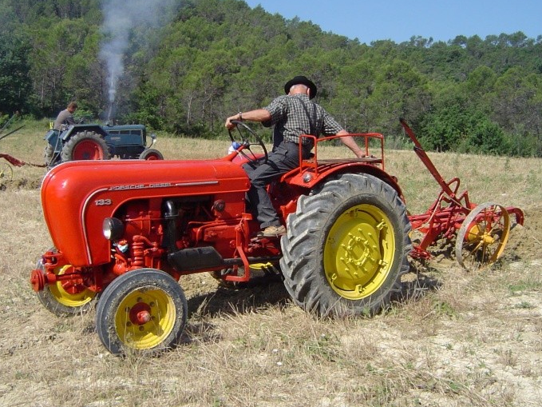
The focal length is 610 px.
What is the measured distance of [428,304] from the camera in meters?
4.97

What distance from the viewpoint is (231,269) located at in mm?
5106

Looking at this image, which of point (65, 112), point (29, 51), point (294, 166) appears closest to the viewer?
point (294, 166)

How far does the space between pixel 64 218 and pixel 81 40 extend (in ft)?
173

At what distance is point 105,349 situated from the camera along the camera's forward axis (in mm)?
4093

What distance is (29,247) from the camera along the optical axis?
285 inches

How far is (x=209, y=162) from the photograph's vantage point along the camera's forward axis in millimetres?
4810

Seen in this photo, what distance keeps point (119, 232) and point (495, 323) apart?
9.59 ft

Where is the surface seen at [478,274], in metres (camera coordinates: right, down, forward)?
(2.05, 0.70, 5.98)

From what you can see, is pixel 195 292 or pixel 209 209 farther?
pixel 195 292

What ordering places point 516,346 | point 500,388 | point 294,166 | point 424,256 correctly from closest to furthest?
point 500,388 → point 516,346 → point 294,166 → point 424,256

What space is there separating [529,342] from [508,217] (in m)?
2.18

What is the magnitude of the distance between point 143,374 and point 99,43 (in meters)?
46.4

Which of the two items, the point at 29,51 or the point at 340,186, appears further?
the point at 29,51

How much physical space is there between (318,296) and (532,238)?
3.48 meters

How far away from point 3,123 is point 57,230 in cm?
3692

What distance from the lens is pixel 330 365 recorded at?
3.92 meters

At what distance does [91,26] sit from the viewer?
55609mm

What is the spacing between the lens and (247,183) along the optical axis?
487 cm

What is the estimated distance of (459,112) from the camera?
4232 cm

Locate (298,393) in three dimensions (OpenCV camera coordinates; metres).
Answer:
(0.16, 1.10, 3.53)

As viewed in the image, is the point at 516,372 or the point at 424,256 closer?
the point at 516,372

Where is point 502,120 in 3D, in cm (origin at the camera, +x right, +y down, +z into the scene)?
(1876, -673, 4929)
